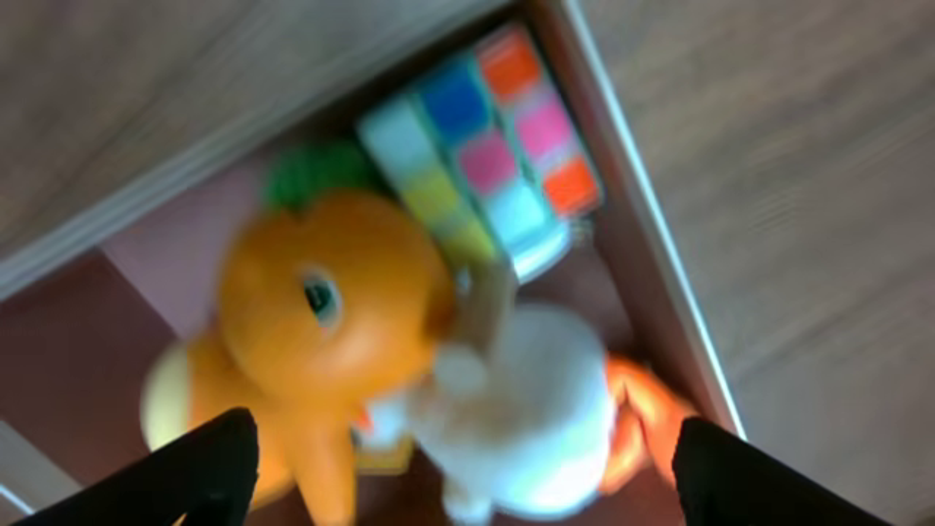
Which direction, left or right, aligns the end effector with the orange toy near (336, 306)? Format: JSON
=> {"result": "left"}
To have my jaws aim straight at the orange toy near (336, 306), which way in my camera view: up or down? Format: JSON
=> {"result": "up"}
